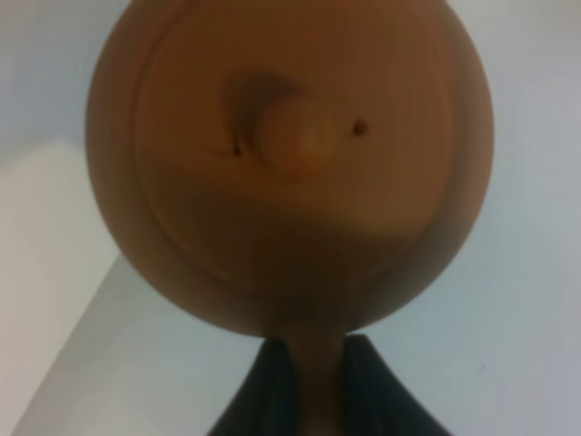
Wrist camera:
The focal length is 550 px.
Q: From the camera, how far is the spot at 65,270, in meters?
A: 0.300 m
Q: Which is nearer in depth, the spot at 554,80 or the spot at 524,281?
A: The spot at 554,80
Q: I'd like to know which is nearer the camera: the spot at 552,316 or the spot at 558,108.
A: The spot at 558,108
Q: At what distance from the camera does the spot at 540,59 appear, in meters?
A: 0.255 m
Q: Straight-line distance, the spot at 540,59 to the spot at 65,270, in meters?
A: 0.260 m
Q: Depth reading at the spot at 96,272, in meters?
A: 0.333 m
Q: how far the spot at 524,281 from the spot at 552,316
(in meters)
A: 0.027 m
